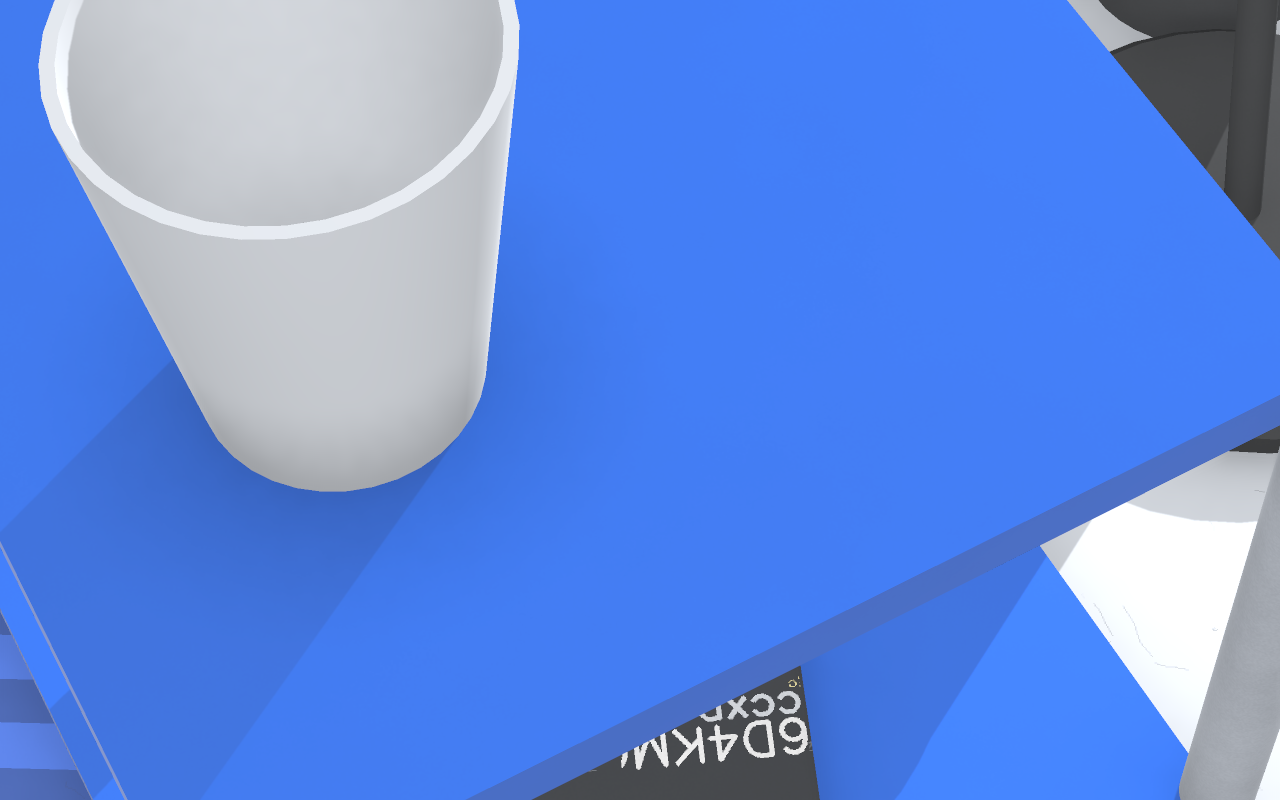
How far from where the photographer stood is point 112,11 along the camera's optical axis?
0.58m

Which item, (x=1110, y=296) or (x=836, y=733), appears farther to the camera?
(x=836, y=733)

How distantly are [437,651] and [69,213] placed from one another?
144mm

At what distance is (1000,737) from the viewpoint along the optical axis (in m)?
0.85

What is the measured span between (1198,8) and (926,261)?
1.158 ft

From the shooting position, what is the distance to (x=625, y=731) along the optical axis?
2.002ft

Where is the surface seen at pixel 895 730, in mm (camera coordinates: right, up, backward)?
(73, -94, -848)

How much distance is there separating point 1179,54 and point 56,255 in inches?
17.25

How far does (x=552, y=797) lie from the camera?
0.83m

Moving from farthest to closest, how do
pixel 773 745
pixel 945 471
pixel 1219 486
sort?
pixel 1219 486 → pixel 773 745 → pixel 945 471

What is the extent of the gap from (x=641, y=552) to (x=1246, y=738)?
0.754 ft

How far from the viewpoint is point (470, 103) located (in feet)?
1.98

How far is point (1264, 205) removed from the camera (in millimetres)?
940

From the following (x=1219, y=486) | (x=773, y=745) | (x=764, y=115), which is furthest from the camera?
(x=1219, y=486)

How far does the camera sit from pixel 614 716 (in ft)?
1.99

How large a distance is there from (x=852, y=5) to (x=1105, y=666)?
0.24 meters

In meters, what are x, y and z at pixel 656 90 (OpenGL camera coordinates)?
(0.004, 0.072, -0.694)

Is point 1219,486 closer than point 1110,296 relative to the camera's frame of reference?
No

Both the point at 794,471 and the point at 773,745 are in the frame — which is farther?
the point at 773,745

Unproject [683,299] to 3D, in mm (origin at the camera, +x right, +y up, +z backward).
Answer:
(10, 22, -662)

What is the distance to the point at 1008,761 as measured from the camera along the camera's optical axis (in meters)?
0.84

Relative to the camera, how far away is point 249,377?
0.59m

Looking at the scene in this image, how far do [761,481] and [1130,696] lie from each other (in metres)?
0.25
